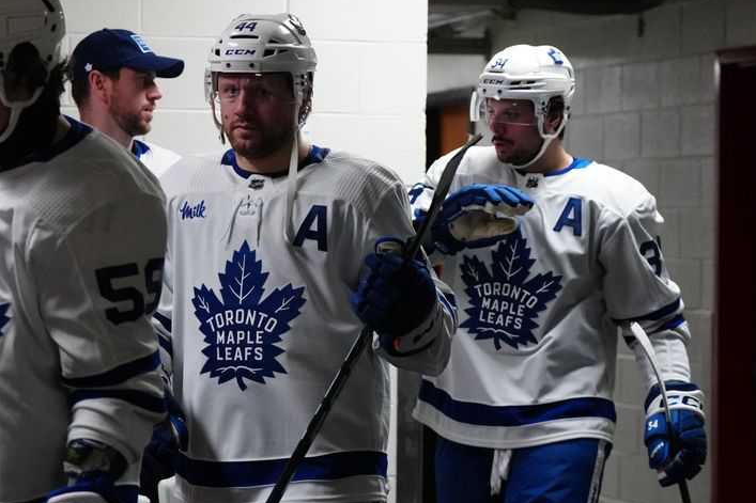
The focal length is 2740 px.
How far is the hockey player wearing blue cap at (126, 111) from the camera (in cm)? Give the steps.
Endpoints: (94, 31), (160, 175)
Physical size ≈ 37.8 cm
Apparent size = √((160 - 94)² + (175 - 31)²) = 158 px
Depth = focal length × physical size / apparent size = 2740 × 37.8 / 158 = 655.5 cm
